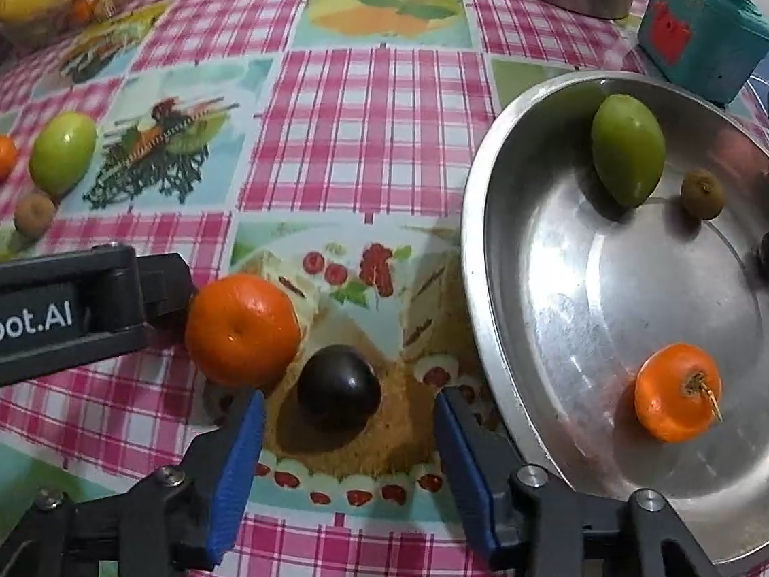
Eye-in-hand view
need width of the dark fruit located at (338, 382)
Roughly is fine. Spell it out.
one inch
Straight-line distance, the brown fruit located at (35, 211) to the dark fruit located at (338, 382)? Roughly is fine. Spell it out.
eight inches
